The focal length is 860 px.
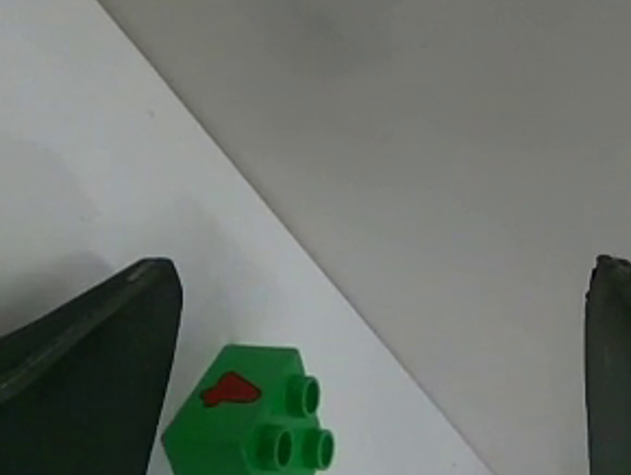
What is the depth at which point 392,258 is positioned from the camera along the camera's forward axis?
246 millimetres

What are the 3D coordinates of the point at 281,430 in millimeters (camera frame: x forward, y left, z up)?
(181, 7, -40)

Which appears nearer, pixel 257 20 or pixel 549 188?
pixel 257 20

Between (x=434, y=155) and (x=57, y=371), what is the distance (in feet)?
0.355

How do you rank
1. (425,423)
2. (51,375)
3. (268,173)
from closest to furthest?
(51,375), (268,173), (425,423)

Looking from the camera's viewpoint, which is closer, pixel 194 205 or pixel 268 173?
pixel 194 205

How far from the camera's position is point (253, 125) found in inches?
7.66

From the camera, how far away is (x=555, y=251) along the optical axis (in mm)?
222

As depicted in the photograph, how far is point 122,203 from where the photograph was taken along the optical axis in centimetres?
16.9

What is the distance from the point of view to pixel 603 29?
5.65 inches

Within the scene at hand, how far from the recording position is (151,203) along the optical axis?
17.7 cm

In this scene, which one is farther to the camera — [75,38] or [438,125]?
[438,125]

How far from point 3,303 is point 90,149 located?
3.4 centimetres

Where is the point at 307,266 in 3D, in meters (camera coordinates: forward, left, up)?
(0.247, 0.002, -0.008)

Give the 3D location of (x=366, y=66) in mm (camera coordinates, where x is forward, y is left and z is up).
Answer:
(167, -10, 34)

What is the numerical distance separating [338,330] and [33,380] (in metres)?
0.171

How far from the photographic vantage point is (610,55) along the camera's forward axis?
149mm

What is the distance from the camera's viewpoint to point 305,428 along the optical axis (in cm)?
20.0

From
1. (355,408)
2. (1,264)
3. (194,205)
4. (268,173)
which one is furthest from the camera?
(355,408)

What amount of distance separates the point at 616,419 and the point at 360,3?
0.271 ft

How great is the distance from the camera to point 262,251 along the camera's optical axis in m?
0.221

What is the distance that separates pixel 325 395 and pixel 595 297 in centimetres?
13.6
